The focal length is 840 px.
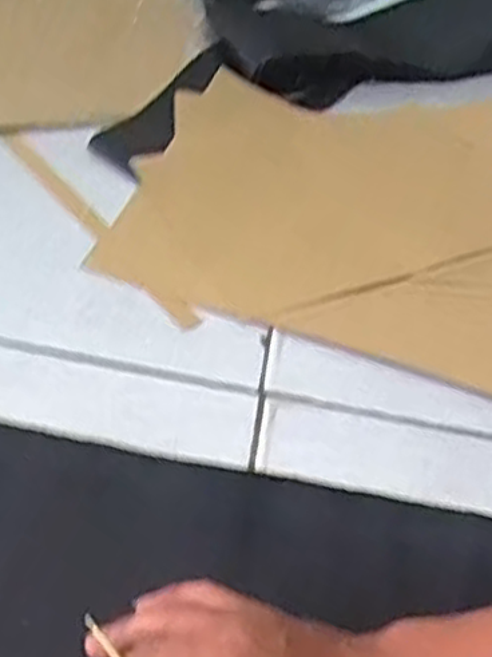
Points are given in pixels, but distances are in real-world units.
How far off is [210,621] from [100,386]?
0.210 m

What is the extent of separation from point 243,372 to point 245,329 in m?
0.044

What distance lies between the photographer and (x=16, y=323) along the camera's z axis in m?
0.602

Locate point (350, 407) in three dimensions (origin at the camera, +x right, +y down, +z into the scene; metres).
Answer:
(0.072, 0.056, 0.593)

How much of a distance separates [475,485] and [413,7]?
0.651 meters

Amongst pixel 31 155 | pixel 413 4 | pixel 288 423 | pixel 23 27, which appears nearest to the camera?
pixel 288 423

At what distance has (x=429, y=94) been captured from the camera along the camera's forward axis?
922 millimetres

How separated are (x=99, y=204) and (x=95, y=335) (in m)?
0.162

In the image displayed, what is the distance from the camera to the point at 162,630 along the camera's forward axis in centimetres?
41.4

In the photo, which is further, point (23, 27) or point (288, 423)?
point (23, 27)

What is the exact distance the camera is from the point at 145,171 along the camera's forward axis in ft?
2.531

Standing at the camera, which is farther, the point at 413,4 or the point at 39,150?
the point at 413,4

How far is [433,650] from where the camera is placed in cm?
38.5

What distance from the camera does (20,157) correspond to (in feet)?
2.436

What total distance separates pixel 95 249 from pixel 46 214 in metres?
0.061

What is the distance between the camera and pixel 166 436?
546mm

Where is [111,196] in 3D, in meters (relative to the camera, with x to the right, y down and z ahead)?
(-0.117, -0.114, 0.733)

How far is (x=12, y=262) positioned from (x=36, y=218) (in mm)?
58

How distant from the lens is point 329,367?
0.610 metres

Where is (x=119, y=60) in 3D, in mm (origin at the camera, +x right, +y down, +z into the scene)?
(-129, -270, 868)

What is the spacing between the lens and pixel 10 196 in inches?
27.69

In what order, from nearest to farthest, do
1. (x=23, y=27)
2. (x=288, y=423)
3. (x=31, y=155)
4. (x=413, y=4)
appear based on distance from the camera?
(x=288, y=423) → (x=31, y=155) → (x=23, y=27) → (x=413, y=4)
